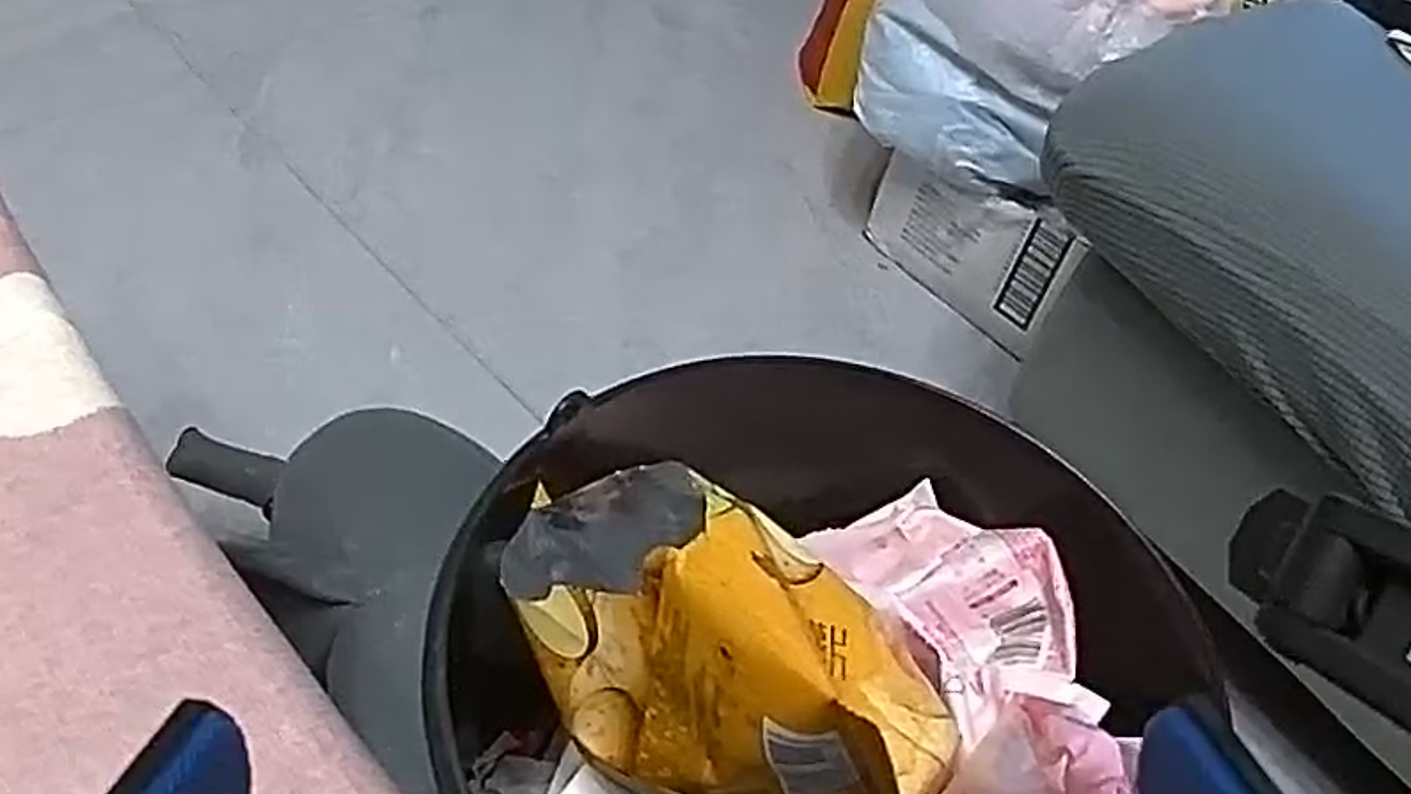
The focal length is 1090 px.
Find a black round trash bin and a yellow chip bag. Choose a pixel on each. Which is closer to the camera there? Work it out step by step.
Black round trash bin: pixel (815, 443), depth ~ 36.0 cm
Yellow chip bag: pixel (707, 659), depth ~ 23.7 cm
Depths: 23.7 < 36.0
Answer: yellow chip bag
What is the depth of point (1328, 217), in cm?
58.5
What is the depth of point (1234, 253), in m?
0.591
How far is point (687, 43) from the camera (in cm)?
135.1
